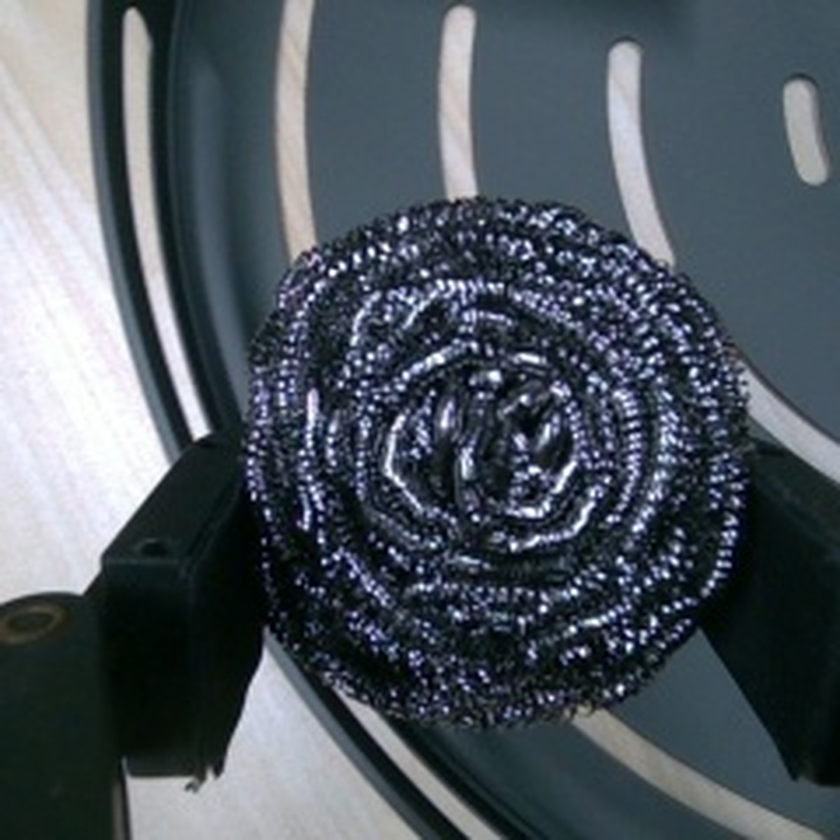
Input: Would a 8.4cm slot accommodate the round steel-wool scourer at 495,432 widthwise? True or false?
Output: true
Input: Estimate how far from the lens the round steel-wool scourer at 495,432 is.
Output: approximately 0.067m
